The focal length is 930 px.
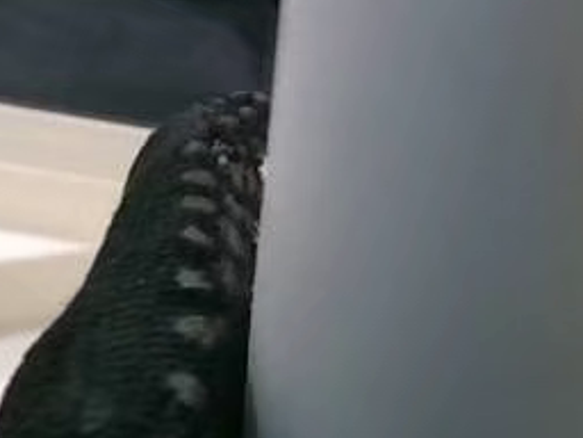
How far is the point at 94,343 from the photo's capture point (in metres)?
0.061

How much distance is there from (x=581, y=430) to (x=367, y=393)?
13mm

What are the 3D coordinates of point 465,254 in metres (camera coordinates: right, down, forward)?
(0.010, 0.002, 0.054)

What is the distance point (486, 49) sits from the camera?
5.4 centimetres

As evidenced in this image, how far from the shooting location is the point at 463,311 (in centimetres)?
5.4

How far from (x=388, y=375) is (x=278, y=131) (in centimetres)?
1.6

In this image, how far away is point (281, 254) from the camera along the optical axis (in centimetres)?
5.7

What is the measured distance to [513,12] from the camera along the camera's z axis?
5.4 cm

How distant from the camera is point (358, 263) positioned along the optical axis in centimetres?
5.4

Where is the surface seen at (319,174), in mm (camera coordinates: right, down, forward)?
(2, -3, 55)

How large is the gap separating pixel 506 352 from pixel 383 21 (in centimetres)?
2.1

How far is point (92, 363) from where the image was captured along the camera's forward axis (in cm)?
6.0

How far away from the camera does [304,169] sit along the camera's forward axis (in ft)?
0.180

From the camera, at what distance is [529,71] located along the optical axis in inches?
2.14

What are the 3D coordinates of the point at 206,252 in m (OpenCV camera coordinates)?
(-0.006, 0.002, 0.065)
